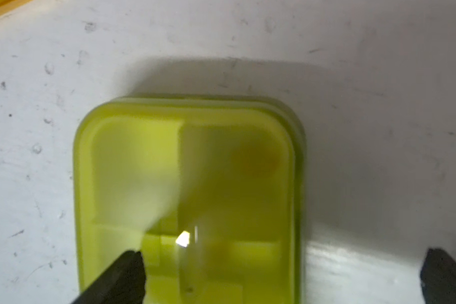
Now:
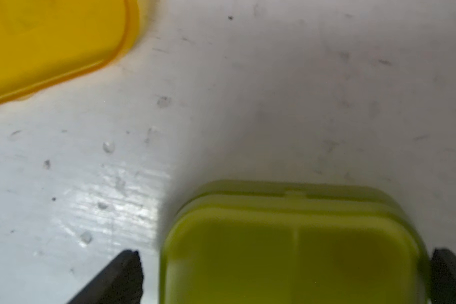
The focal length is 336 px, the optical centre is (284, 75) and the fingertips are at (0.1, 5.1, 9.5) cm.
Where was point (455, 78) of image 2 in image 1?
out of view
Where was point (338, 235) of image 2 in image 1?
[218, 127]
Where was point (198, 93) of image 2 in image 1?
[118, 18]
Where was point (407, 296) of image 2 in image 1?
[288, 185]
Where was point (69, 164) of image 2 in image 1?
[20, 85]
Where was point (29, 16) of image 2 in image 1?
out of view
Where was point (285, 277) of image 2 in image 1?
[177, 166]
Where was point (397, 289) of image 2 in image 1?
[279, 178]
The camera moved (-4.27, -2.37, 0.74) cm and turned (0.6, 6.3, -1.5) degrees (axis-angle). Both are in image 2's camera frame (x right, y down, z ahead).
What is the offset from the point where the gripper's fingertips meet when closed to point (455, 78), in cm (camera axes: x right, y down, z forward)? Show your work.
Match in image 1: out of view, so can't triangulate
Depth by eye ~ 9.9 cm
Right of the camera = (x - centre x) * depth / focal length = (455 - 284) * 9.9 / 336 = 5.0 cm
Down from the camera = (y - centre y) * depth / focal length = (78 - 75) * 9.9 / 336 = 0.1 cm
Offset = (right, down, depth) - fingertips = (5.0, 0.1, 9.9) - (0.1, 5.1, 9.5) = (4.9, -5.0, 0.4) cm
Is that point where the fingertips would close? no
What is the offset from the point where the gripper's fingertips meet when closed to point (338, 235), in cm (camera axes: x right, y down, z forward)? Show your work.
Match in image 1: (218, 127)
Lens distortion: small
Corrected for the turn = (218, 127) rotated by (-0.6, -6.3, 1.5) degrees = (177, 130)
Disparity in x = 177 - 338 = -161 px
Pixels from centre = 177 - 284 = -107 px
Depth = (focal length * move right - pixels from centre * move ahead) / disparity = (336 * (-4.27) - (-107) * 0.74) / (-161) = (-1434.72 - (-79.18)) / (-161) = -1355.54 / (-161) = 8.4 cm
Right of the camera ~ 1.3 cm
Down from the camera ~ 3.7 cm
Offset = (right, down, depth) - fingertips = (1.3, 3.7, 8.4) - (0.1, 5.1, 9.5) = (1.2, -1.4, -1.1) cm
Is that point where the fingertips would close? maybe
